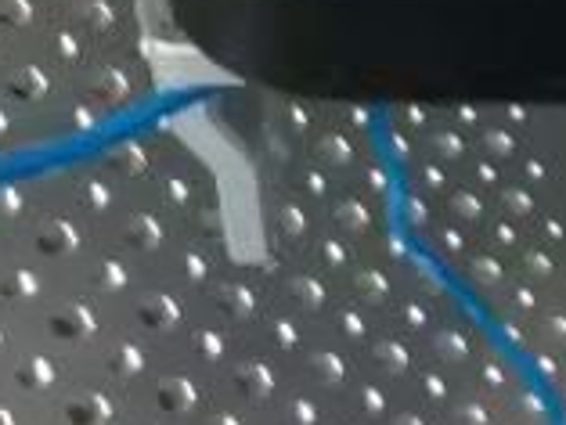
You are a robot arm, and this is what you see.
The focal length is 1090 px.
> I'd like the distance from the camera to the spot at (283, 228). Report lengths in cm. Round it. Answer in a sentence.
I'd say 29 centimeters.
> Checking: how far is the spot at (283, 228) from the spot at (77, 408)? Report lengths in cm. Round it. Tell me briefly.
Around 7 centimeters, point to point.
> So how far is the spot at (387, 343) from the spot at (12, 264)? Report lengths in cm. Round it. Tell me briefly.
Roughly 10 centimeters in a straight line.
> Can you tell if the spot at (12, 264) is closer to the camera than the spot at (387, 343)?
yep
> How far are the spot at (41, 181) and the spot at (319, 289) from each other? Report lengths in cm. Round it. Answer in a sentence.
It comes to 7 centimeters.
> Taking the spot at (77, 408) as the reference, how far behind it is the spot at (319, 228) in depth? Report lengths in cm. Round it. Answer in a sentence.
The gap is 4 centimeters.
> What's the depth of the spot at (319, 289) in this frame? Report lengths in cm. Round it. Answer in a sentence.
The depth is 28 centimeters.
